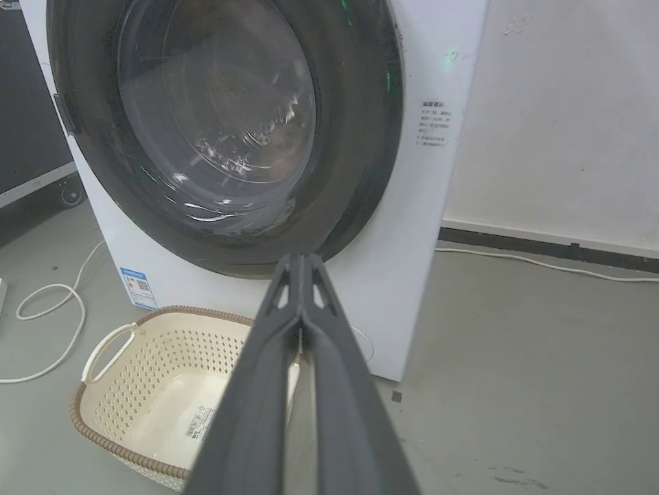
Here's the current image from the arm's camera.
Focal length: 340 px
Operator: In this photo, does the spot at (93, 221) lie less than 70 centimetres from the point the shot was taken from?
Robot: nope
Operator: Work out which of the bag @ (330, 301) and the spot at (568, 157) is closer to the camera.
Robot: bag not visible
